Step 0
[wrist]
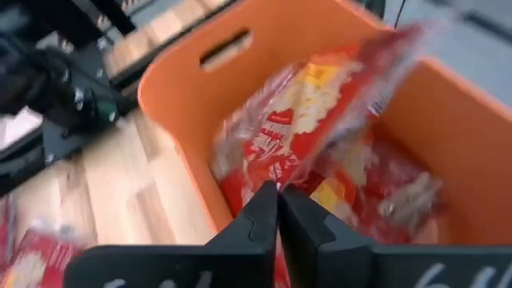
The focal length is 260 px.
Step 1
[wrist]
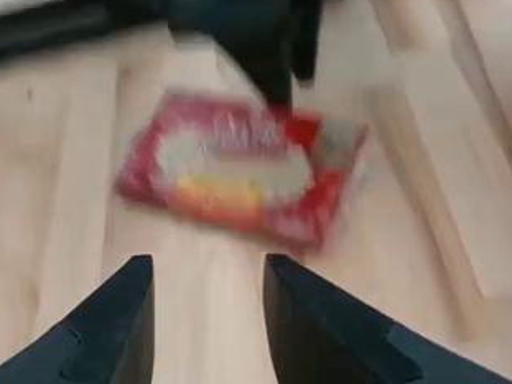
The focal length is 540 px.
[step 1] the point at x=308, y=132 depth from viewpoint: 15.1 inches.
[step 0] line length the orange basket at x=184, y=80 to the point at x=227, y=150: 3.2 inches.
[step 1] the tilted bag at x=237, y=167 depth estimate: 14.9 inches.
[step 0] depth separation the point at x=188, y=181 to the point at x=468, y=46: 35.1 inches.
